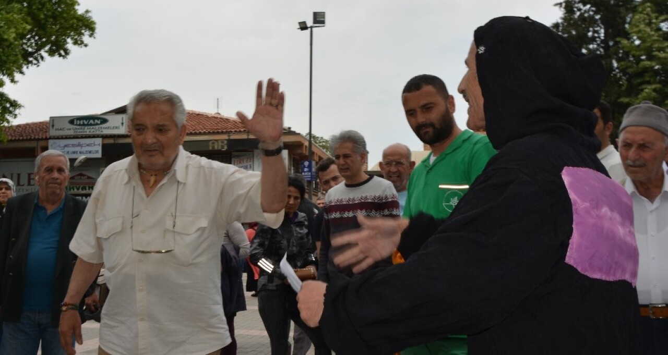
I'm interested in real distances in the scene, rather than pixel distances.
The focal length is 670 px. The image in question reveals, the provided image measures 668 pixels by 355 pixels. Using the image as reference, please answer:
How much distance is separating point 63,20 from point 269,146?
106ft

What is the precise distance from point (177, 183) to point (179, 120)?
0.34 metres

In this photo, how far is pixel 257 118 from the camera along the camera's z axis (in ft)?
10.6

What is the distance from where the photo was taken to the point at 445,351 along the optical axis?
3.36m

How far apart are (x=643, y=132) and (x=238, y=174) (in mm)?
2483

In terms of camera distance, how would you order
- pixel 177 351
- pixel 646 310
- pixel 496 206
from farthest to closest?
1. pixel 646 310
2. pixel 177 351
3. pixel 496 206

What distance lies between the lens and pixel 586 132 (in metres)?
1.91

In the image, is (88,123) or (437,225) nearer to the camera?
(437,225)

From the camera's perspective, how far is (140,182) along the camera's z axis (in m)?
3.53

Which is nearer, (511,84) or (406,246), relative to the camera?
(511,84)

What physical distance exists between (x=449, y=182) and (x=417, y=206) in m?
0.25

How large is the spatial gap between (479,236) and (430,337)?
0.92 feet

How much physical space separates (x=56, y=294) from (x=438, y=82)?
328cm

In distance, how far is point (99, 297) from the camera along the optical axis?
416 cm

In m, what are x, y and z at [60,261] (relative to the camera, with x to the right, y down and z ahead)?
(-2.11, 0.65, 5.20)

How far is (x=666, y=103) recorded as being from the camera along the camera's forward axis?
28.4 m

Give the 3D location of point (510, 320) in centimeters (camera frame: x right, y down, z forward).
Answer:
(42, 34, 162)

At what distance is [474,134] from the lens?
12.4ft

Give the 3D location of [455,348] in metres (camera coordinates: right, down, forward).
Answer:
(0.60, 0.84, 3.32)

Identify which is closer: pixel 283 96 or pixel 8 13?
pixel 283 96

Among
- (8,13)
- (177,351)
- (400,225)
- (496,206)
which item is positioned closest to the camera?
(496,206)

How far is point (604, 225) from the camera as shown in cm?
166

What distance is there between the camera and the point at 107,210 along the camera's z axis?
3.55 metres
